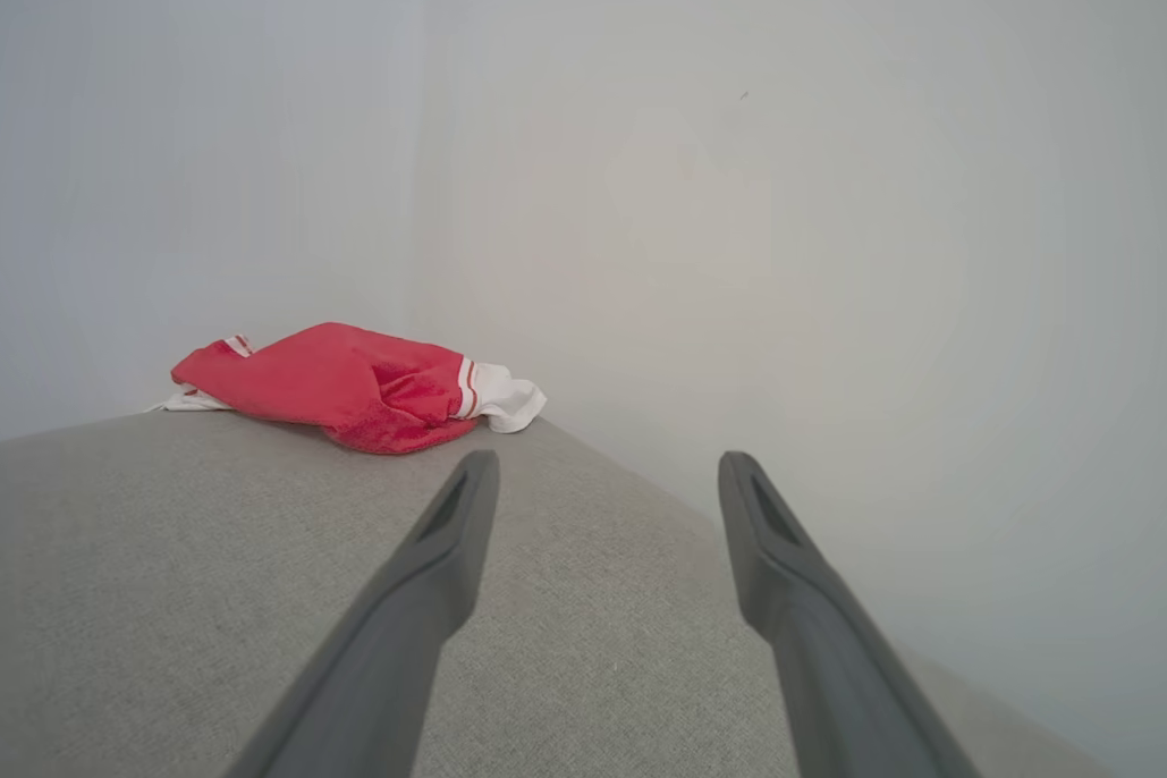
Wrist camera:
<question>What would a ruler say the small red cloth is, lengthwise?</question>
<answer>Approx. 0.240 meters.</answer>
